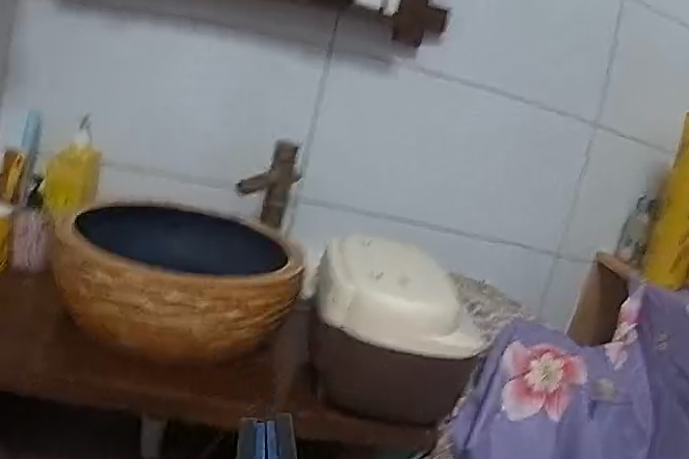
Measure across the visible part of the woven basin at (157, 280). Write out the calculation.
True size ≈ 33.9 cm
Opposite edges: (52, 257), (289, 309)
Apparent size = √((289 - 52)² + (309 - 257)²) = 243 px
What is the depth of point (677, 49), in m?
1.146
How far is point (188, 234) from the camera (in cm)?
109.8
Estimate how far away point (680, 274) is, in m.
1.076
